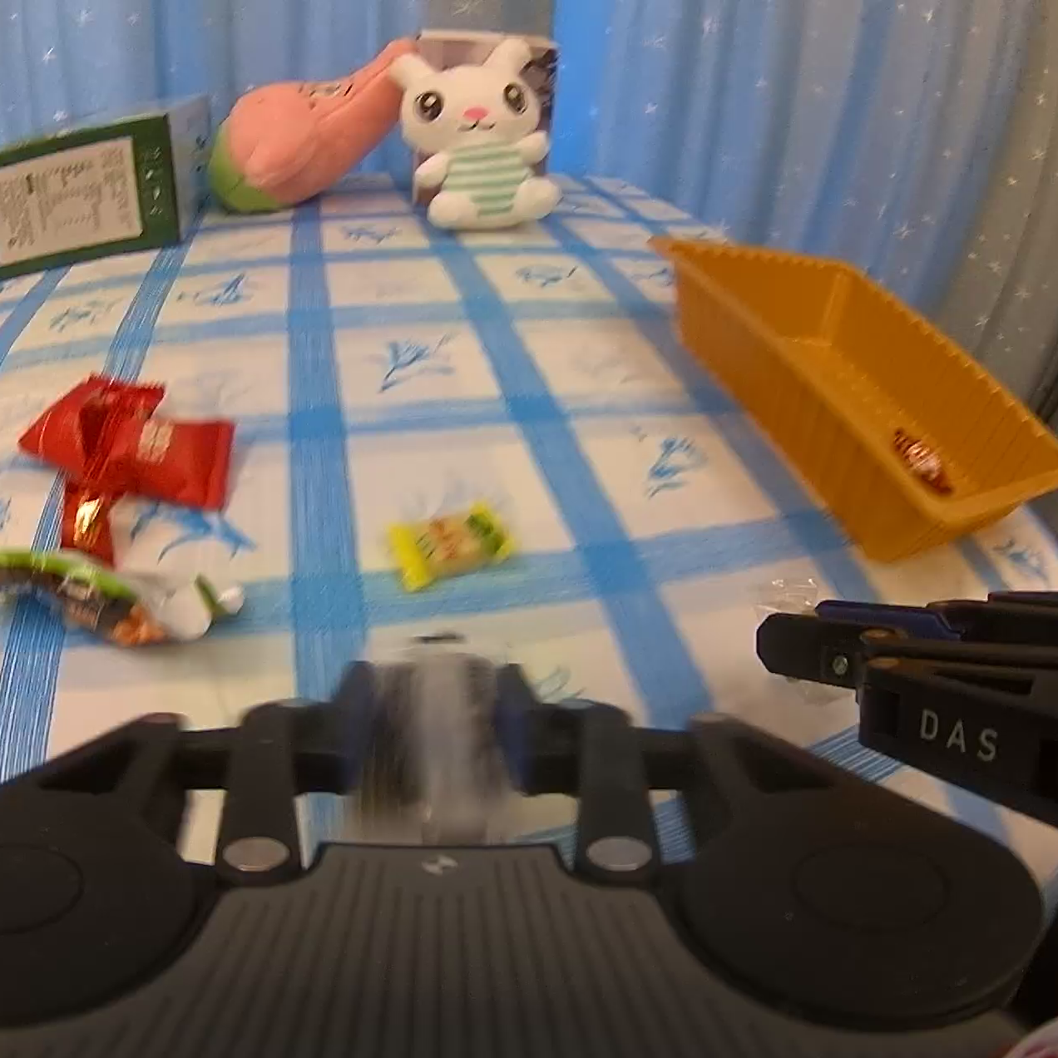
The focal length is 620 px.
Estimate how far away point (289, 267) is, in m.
0.43
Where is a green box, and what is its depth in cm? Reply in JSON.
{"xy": [82, 196], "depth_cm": 41.5}
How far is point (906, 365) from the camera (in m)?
0.35
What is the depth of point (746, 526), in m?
0.27
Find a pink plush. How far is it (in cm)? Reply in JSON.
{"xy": [299, 146], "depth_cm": 47.1}
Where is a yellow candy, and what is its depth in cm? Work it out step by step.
Location: (448, 546)
Opposite edges: (393, 561), (504, 524)
Size in pixels = √((504 - 393)² + (561 - 524)²) = 117 px
True size ≈ 4.6 cm
Depth = focal length × true size / size in pixels = 620 × 4.6 / 117 = 24.4 cm
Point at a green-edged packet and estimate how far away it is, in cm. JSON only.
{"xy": [82, 591], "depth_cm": 19.1}
